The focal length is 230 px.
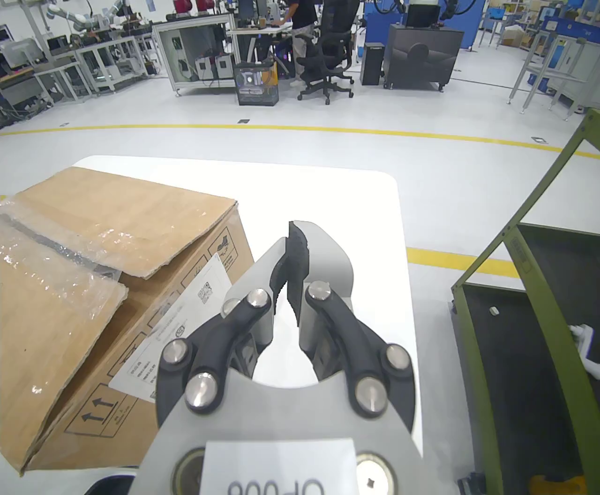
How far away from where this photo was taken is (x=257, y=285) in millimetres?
95

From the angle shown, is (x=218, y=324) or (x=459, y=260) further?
(x=459, y=260)

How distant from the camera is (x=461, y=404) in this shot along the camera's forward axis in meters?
0.69

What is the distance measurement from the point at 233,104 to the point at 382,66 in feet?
6.97

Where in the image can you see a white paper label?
(183,324)

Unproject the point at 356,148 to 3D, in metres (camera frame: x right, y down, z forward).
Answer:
(0.548, -0.771, 1.886)

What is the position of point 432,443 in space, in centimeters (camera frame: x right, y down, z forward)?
(43.7, 63.0, 63.5)

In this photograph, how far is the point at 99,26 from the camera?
131.53 inches

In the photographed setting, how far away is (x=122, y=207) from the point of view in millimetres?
229

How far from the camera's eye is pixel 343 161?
68.90 inches

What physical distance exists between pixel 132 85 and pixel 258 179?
17.194 feet

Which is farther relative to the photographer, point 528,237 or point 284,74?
point 284,74

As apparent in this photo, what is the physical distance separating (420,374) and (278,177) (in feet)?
2.72

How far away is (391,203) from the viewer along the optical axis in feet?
1.51

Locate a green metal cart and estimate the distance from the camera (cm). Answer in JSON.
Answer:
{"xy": [514, 261], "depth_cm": 56.6}

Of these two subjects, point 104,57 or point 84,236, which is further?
point 104,57

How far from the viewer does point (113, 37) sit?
11.061ft

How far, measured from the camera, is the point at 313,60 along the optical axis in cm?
249.3

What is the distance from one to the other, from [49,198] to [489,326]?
1.15 metres
